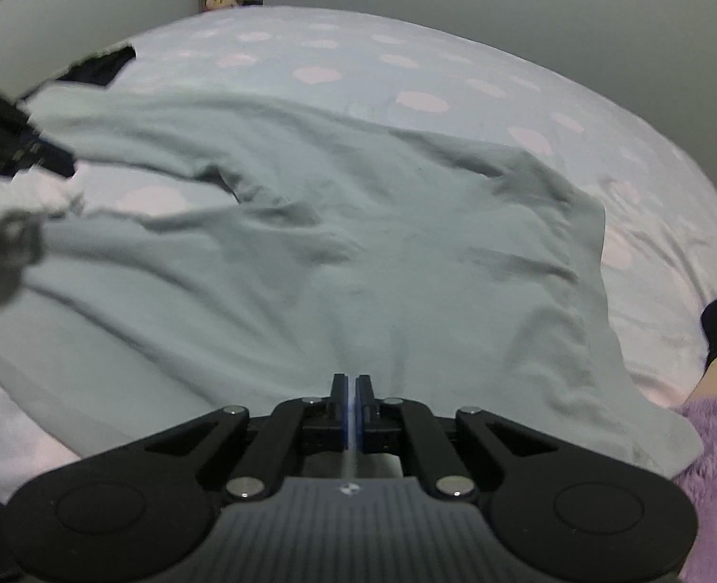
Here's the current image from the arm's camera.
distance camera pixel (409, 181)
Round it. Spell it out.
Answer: eleven inches
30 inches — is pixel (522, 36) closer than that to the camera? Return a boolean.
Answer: false
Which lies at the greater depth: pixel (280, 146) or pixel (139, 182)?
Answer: pixel (280, 146)
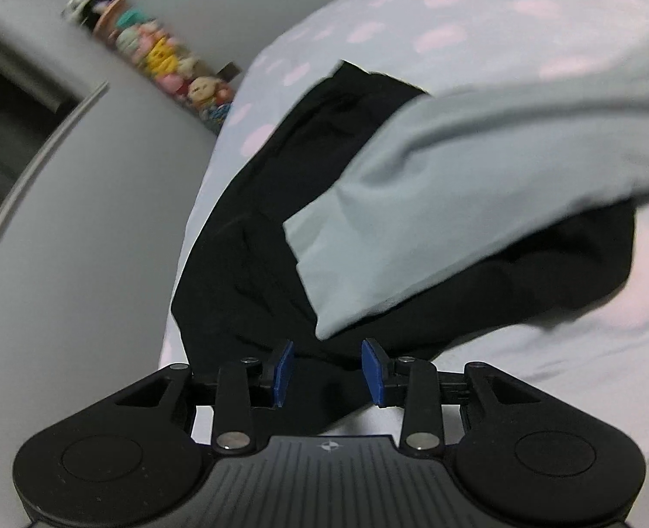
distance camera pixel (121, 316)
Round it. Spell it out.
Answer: thirty-nine inches
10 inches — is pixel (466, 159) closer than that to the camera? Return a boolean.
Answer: true
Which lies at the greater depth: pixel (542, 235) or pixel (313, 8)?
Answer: pixel (313, 8)
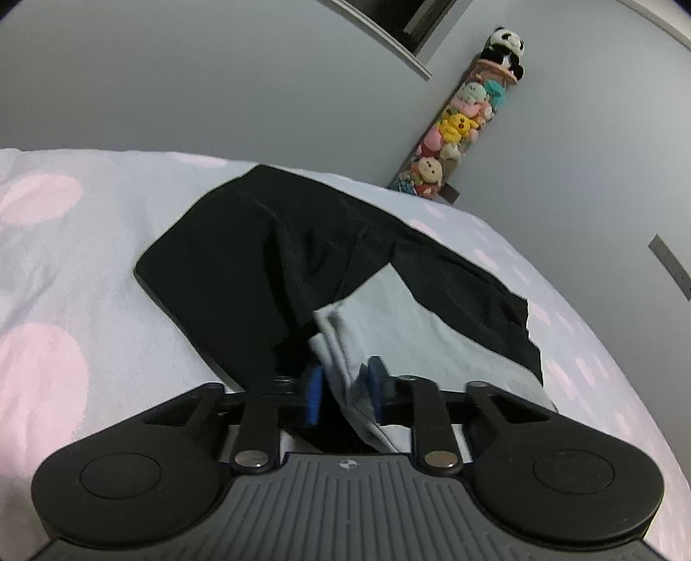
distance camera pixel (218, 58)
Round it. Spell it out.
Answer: thirty inches
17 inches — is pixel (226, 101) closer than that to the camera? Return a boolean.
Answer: false
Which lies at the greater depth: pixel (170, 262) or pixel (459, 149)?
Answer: pixel (459, 149)
